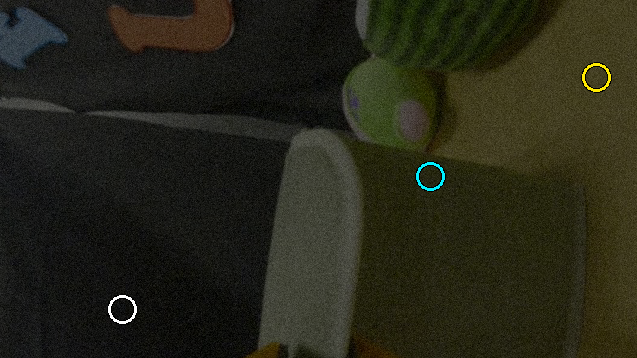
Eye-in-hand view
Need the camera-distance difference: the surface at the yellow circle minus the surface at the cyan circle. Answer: 3.9 cm.
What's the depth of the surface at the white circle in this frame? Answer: 99.7 cm.
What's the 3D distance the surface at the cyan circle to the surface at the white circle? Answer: 114.5 cm.
